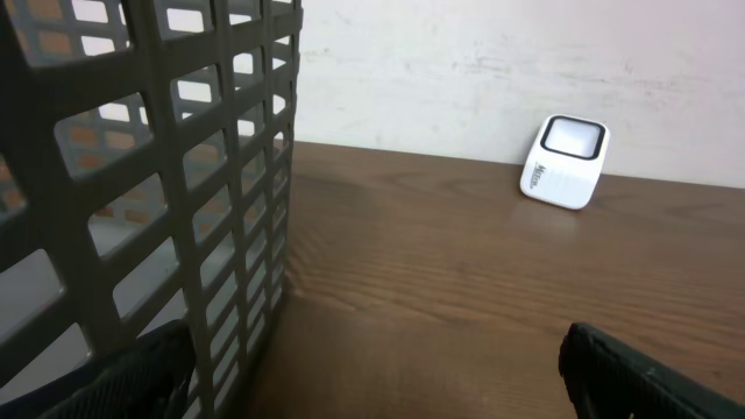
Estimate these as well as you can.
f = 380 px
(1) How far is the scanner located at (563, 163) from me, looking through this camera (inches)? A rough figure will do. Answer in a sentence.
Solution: Along the camera's viewing axis, the scanner located at (563, 163) is 18 inches out.
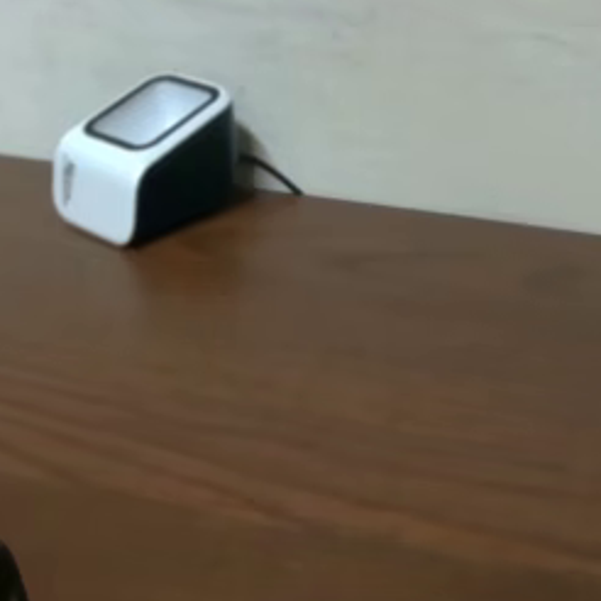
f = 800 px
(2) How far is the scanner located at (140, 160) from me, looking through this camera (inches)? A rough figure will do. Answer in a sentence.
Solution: Along the camera's viewing axis, the scanner located at (140, 160) is 20 inches out.
